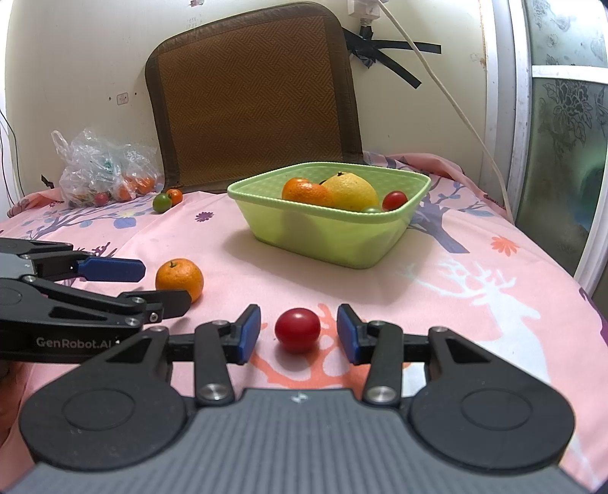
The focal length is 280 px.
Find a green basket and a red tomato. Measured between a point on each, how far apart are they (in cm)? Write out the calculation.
Green basket: at (342, 243), depth ≈ 21.2 cm
Red tomato: at (298, 330), depth ≈ 14.6 cm
Difference in the image plane ≈ 5.7 cm
Depth difference = 21.2 - 14.6 = 6.6 cm
Straight-line distance = √(difference in the image plane² + depth difference²) = √(5.7² + 6.6²) = 8.7 cm
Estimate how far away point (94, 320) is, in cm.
9.3
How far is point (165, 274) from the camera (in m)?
0.182
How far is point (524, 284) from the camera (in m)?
0.179
